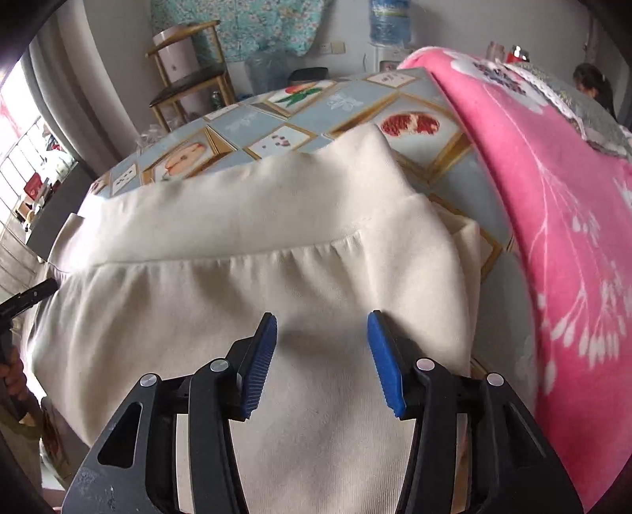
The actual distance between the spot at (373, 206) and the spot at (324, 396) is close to 4.5 inches.
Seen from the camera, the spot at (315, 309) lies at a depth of 5.2 inches.
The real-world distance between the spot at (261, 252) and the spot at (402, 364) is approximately 4.2 inches.
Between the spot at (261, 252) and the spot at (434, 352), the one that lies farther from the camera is the spot at (261, 252).
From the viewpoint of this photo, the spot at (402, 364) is 3.0 inches away.
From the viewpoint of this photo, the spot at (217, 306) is 5.2 inches away.
